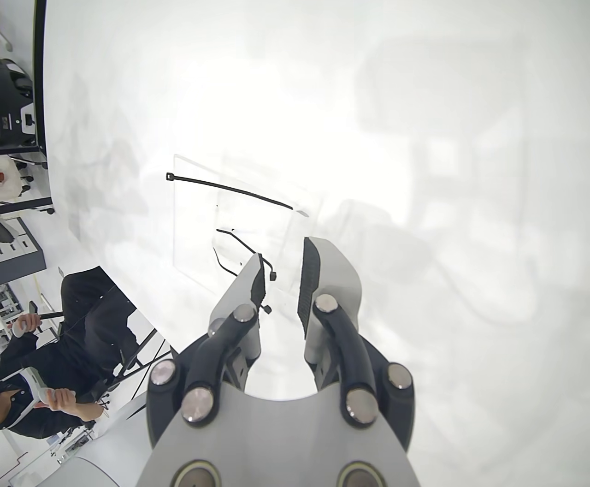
<question>Along the viewing direction, how far away is the white table at (x=415, y=115)?</question>
<answer>roughly 11 cm</answer>
<question>Does the spot at (x=116, y=467) lie farther from the camera than the spot at (x=349, y=179)?</question>
<answer>yes</answer>
<question>I need to know: is the spot at (x=534, y=217) nearer the camera than the spot at (x=420, y=449) is?</question>
<answer>yes</answer>
<question>Which of the two, the spot at (x=475, y=283) or the spot at (x=414, y=50), is further from the camera?</question>
<answer>the spot at (x=475, y=283)</answer>
<question>Give me the depth of the spot at (x=326, y=99).</question>
<answer>roughly 13 cm</answer>
